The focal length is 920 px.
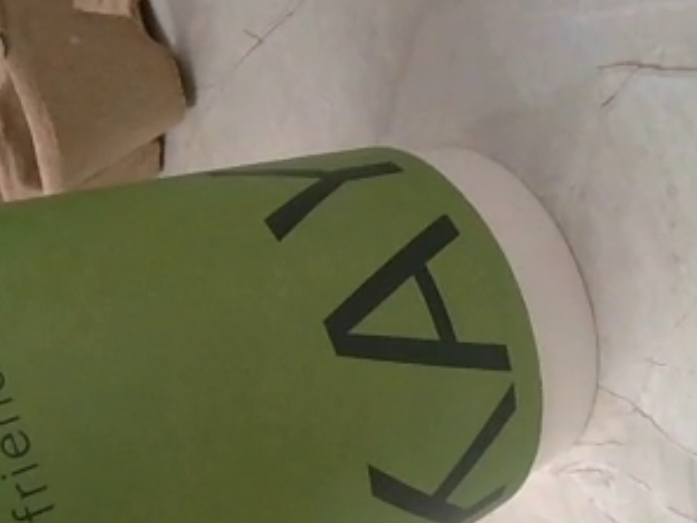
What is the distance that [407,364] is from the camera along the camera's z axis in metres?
0.122

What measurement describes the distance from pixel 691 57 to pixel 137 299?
0.073 meters

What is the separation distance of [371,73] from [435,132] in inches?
0.81

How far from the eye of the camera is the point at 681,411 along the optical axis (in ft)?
0.436

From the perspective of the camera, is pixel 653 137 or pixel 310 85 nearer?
pixel 653 137

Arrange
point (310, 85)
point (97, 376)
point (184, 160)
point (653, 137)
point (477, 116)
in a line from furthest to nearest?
point (184, 160), point (310, 85), point (477, 116), point (653, 137), point (97, 376)

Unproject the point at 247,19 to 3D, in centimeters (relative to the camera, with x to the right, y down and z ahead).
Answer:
(-2.3, -5.5, 21.6)

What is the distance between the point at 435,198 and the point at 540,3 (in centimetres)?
3.1

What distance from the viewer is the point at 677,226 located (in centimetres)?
12.5

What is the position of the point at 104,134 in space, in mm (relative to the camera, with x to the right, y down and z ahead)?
(-60, -31, 230)

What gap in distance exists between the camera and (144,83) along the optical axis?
0.788 ft

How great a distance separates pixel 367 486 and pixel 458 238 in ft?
0.129

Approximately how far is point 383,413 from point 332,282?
0.060ft

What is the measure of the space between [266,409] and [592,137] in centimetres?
6.2

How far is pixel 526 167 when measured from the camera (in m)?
0.148

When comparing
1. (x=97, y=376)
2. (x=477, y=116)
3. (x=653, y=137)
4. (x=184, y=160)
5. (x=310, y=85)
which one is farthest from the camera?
(x=184, y=160)

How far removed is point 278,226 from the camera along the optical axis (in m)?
0.124

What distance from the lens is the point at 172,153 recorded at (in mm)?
284

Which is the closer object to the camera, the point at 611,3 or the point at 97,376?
the point at 97,376

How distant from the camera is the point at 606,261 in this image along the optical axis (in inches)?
5.44

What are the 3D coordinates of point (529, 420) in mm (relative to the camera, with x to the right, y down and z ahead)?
(27, 24, 138)

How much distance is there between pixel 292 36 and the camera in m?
0.200
